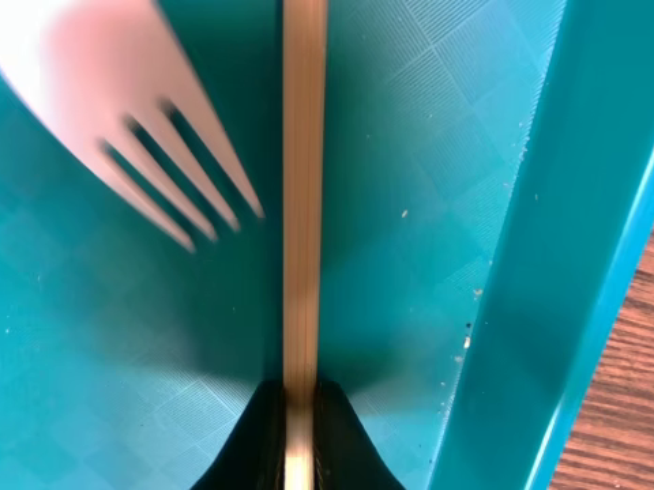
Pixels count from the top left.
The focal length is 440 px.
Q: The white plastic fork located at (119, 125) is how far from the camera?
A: 8 centimetres
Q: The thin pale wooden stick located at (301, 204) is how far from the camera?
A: 8 centimetres
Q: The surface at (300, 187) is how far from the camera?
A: 8 centimetres
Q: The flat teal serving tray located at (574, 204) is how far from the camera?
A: 8 centimetres
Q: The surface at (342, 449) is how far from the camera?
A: 6 centimetres
